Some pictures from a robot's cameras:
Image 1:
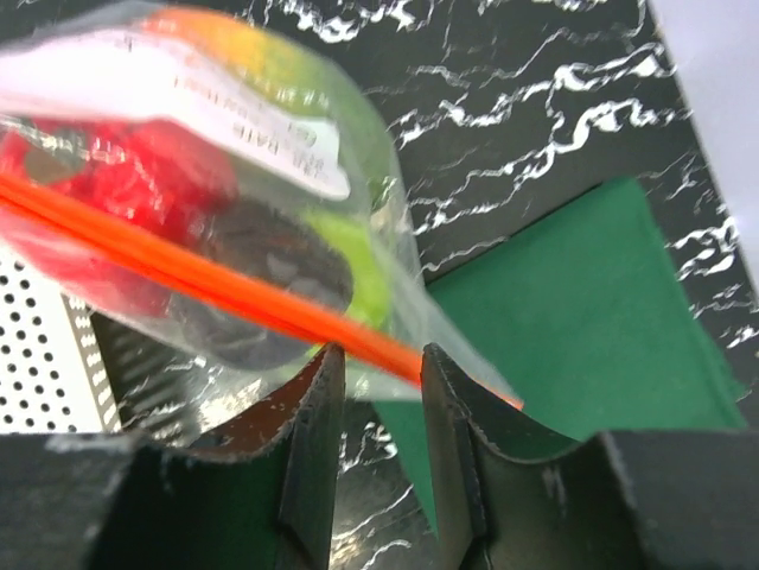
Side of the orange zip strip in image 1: left.
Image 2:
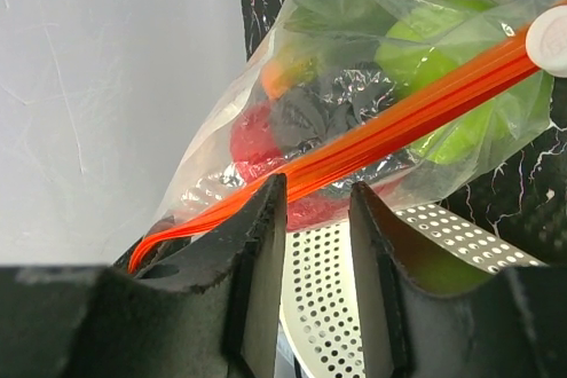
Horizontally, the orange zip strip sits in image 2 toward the right.
